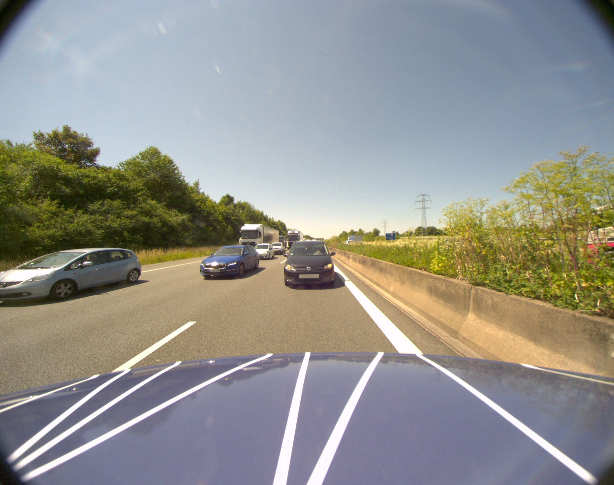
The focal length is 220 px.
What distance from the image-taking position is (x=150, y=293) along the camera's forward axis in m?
7.56

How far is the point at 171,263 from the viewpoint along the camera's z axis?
18030 mm

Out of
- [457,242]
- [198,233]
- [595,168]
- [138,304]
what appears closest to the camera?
[595,168]

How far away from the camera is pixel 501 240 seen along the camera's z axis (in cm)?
320

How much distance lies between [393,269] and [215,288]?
6402 millimetres

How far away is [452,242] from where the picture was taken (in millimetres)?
3933

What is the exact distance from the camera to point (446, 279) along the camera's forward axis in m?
4.15

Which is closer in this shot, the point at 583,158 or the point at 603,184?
the point at 603,184

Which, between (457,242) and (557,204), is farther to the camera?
(457,242)

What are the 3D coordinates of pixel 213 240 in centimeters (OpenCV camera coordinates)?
(-1515, -80, 3454)

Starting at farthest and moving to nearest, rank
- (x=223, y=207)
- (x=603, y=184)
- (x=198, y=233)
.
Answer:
(x=223, y=207)
(x=198, y=233)
(x=603, y=184)

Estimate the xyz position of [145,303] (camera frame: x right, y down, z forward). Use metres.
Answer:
(-4.76, 1.71, 6.30)

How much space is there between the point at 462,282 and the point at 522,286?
2.35 feet

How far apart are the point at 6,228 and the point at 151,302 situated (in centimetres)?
1421

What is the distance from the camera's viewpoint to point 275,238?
38753mm

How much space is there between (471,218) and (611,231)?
70.7 inches

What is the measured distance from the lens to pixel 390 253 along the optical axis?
27.4ft

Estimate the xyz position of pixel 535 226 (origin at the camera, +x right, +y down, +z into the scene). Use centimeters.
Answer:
(293, -23, 278)

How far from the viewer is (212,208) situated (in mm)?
44413

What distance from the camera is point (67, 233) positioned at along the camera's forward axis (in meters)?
15.3

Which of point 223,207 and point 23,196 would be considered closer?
point 23,196

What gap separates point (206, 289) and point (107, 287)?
3.45 meters

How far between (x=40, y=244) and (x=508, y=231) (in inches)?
870
